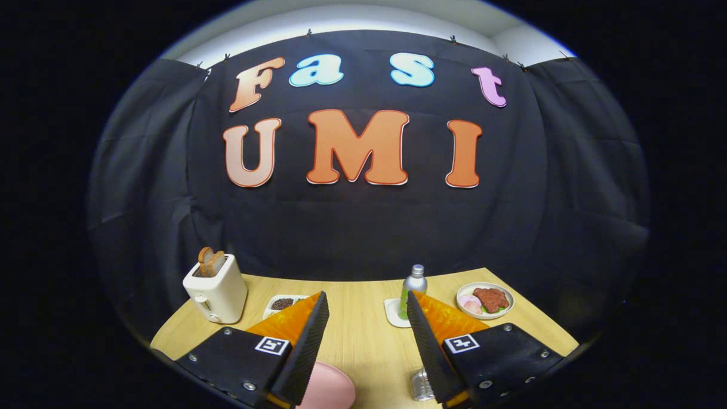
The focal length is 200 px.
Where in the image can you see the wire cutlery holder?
(422, 386)

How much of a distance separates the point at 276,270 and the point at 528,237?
1248mm

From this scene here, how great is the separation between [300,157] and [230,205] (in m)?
0.432

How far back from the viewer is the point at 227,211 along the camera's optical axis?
748 mm

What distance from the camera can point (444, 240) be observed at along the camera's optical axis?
0.712 m

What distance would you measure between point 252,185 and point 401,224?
61.3 cm

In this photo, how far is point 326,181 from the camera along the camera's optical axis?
0.671 m

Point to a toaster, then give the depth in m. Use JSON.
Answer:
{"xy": [215, 288], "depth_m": 0.326}

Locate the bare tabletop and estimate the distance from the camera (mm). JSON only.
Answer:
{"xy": [363, 350], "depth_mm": 327}

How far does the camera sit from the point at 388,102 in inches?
23.55

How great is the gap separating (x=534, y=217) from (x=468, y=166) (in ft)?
1.648

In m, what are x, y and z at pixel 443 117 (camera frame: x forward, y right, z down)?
(0.603, 0.287, -0.365)

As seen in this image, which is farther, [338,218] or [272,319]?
[338,218]

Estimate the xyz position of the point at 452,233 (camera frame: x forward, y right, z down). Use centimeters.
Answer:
(70.5, 34.8, 12.9)

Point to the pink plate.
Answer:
[327,391]

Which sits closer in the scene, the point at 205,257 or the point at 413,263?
the point at 205,257

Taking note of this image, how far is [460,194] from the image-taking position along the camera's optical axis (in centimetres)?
66.6

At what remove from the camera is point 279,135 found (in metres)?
0.635

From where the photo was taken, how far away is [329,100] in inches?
23.69

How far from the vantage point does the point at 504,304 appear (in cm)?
37.5

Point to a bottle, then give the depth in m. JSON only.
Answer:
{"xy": [413, 283], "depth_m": 0.396}
